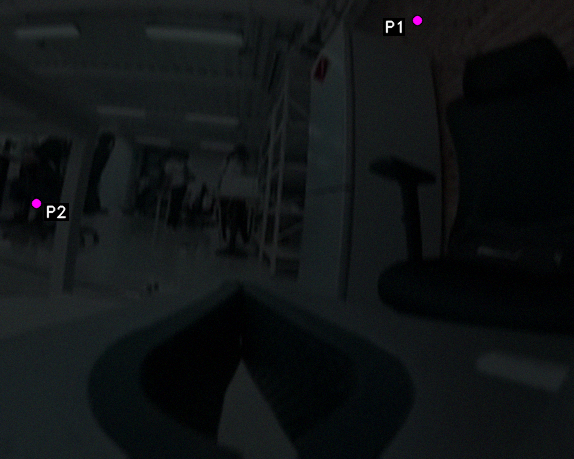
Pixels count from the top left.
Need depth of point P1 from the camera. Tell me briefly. 1.28 m or so.
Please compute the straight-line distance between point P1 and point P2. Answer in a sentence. That's roughly 3.76 m.
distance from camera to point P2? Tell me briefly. 2.10 m.
